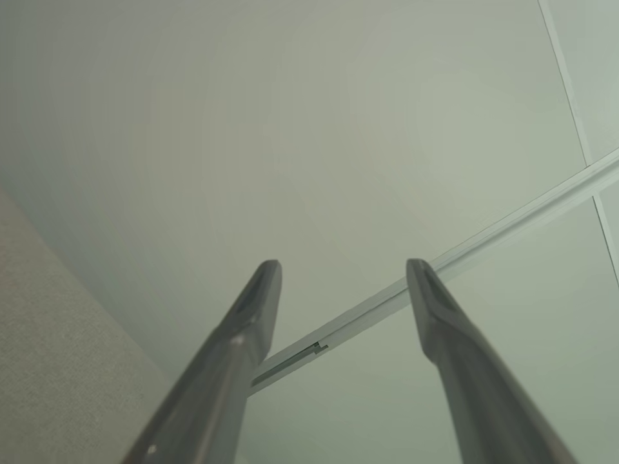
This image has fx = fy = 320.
How far is pixel column 493, row 295 from where the picture was taken?
=> 627 millimetres
Where along the depth axis is pixel column 465, row 419, counting from the camera?
=> 56 millimetres
Say which is more distant from the camera: pixel column 347, row 115 or pixel column 48, row 320.
=> Pixel column 347, row 115
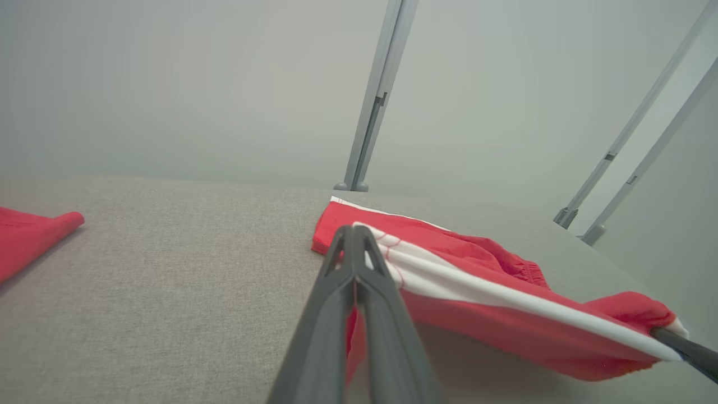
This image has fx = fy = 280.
How far is pixel column 580, row 157 from where the picture was taken?
=> 1033 millimetres
Where along the depth axis is pixel column 181, row 280, counting from the camera?
=> 249 millimetres
Say which is more distant from the camera: pixel column 622, row 107 or pixel column 271, row 73.
=> Pixel column 622, row 107
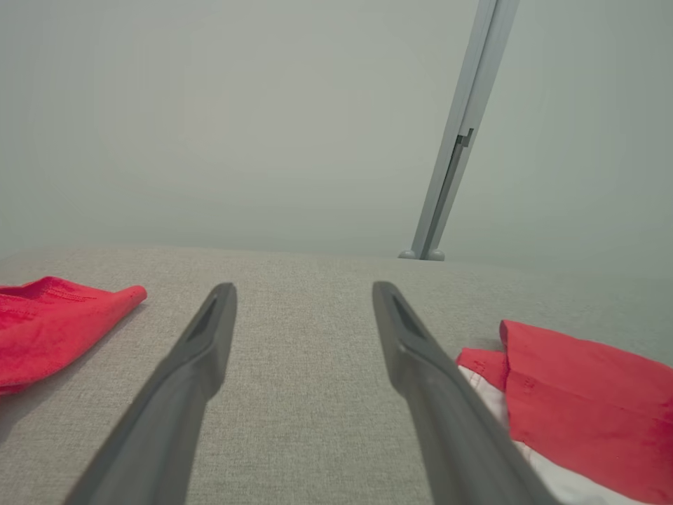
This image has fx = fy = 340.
How far is pixel column 339, row 167 from where the picture was taken?
=> 684 millimetres
Where along the depth axis is pixel column 246, row 294, counting from the camera?
=> 334 millimetres
Say which is more distant from the camera: pixel column 650, row 135 or pixel column 319, row 21.
=> Pixel column 650, row 135
